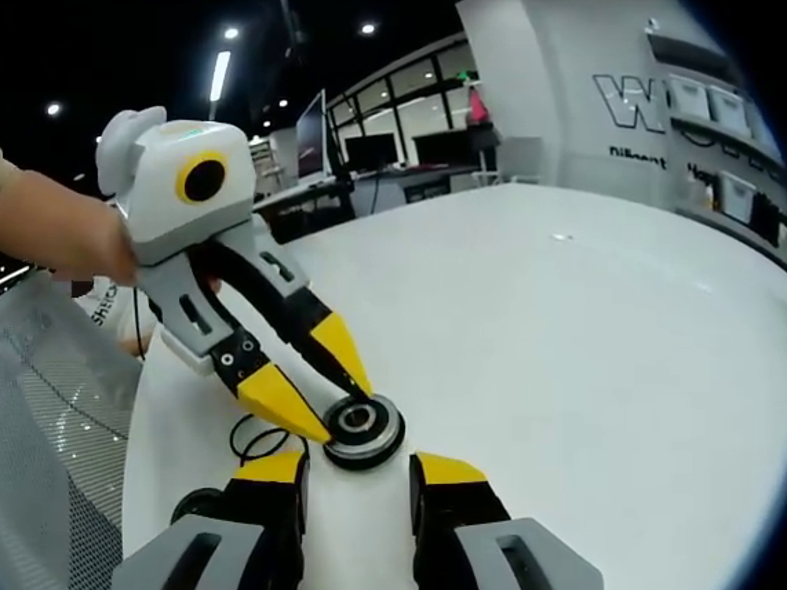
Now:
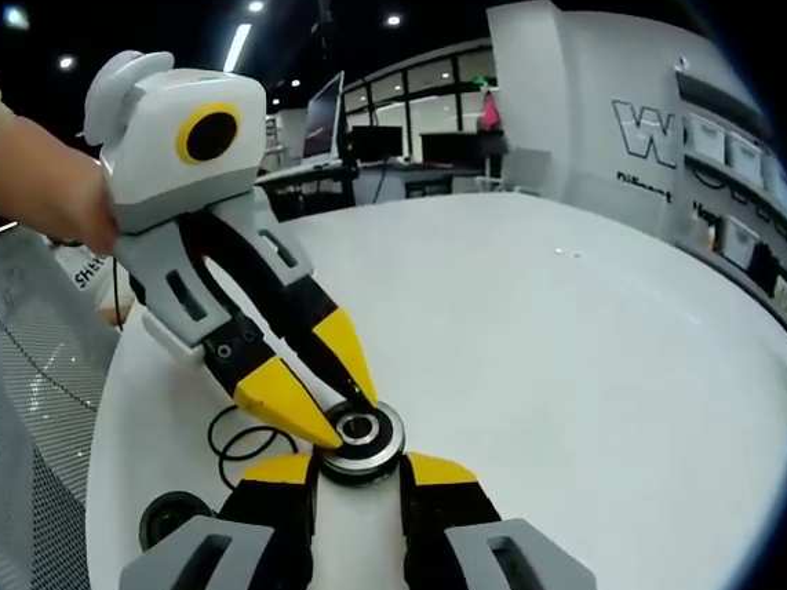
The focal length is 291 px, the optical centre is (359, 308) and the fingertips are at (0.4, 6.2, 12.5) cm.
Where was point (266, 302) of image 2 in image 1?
[272, 313]
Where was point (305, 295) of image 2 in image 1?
[302, 304]
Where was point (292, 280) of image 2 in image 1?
[291, 292]
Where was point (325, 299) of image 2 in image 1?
[320, 306]
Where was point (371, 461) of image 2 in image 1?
[369, 445]
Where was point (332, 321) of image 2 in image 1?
[327, 325]
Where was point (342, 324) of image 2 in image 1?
[336, 327]
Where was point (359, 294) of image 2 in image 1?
[357, 302]
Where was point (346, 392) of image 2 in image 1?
[347, 387]
